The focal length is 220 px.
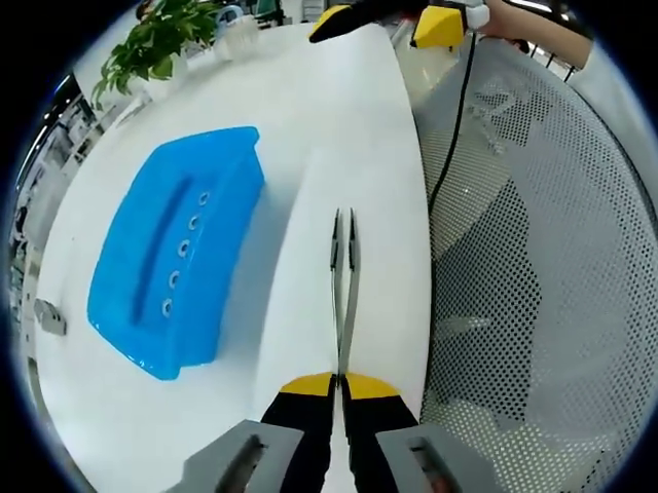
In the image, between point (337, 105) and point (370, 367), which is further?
point (337, 105)

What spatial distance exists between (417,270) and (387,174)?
90 millimetres

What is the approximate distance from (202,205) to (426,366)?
219 millimetres

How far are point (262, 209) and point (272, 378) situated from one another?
0.13 m

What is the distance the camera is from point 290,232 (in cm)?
15.4

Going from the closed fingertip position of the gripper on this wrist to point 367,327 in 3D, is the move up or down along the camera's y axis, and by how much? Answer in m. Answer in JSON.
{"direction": "up", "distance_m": 0.021}

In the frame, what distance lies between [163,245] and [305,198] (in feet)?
0.45

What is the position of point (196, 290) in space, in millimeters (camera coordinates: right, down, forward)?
(-77, 12, 98)

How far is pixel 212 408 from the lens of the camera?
111 mm

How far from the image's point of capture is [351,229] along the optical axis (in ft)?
0.51

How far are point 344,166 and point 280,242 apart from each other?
3.49 inches

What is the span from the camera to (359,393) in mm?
84

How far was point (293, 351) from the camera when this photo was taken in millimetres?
127

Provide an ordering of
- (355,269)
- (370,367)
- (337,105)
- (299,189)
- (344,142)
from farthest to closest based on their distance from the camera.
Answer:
(337,105)
(344,142)
(299,189)
(355,269)
(370,367)

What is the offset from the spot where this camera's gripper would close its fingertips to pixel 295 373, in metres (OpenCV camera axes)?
(-0.032, 0.008, 0.008)

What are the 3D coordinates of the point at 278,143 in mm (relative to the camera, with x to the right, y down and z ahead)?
(-64, -127, 188)

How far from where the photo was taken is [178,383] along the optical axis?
11.4cm

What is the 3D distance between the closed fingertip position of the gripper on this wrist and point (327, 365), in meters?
0.01

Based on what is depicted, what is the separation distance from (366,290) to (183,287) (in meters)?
0.11

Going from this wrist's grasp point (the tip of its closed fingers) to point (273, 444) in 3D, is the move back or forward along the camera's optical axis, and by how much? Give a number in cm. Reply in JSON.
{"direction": "back", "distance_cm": 6.9}

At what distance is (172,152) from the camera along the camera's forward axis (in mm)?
132

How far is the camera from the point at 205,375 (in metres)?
0.12

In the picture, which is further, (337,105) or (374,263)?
(337,105)

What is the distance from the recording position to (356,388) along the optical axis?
8.8 cm

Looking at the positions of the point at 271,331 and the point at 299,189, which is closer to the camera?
the point at 271,331

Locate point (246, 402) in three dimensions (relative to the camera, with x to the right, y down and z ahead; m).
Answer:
(-0.063, 0.090, 0.115)

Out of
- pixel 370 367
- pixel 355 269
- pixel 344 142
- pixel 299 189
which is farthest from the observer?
pixel 344 142
